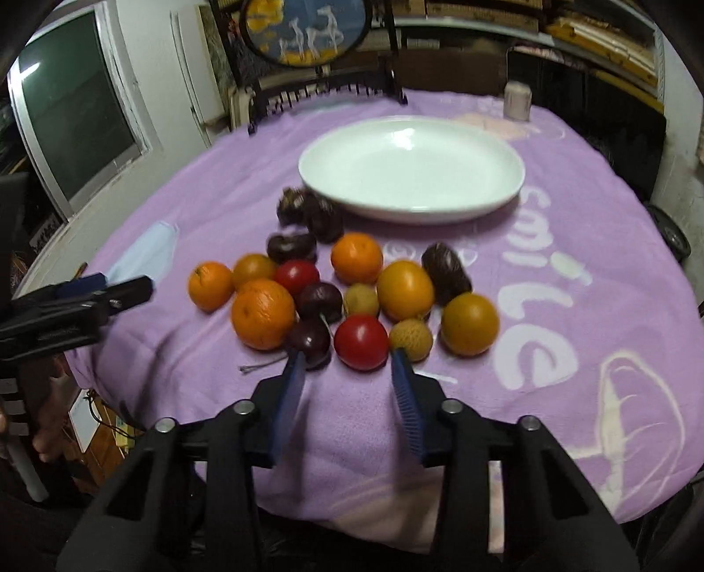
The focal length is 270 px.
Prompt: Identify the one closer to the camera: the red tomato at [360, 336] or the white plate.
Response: red tomato

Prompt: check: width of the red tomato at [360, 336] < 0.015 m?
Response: No.

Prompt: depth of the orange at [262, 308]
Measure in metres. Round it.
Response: 0.16

